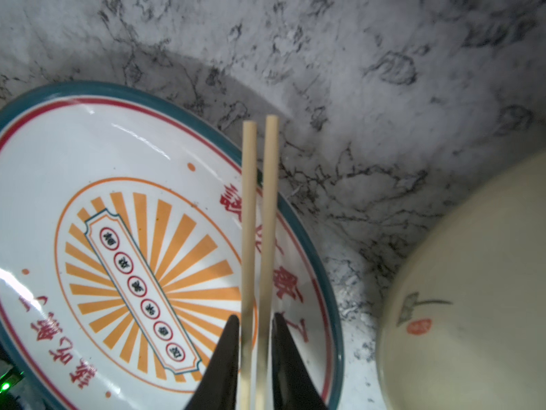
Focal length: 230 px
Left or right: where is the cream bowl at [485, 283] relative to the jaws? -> right
